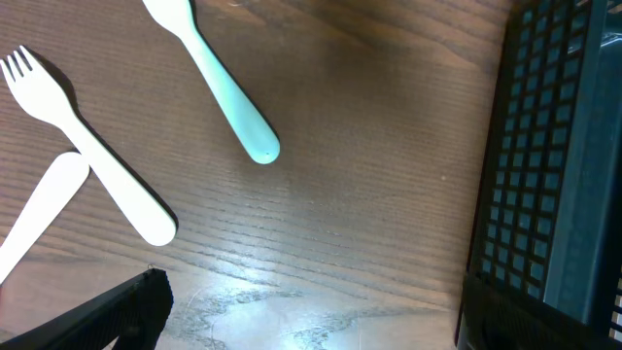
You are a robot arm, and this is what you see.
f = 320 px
(1) Put a dot at the midpoint of the pale blue handle located at column 251, row 127 and the white handle located at column 65, row 175: is the white handle located at column 65, row 175 to the dot's left or right?
Solution: left
(2) Splitting the image with a vertical line between the white handle located at column 65, row 175 and the pale blue handle located at column 251, row 127, is the white handle located at column 65, row 175 in the right or left part?
Solution: left
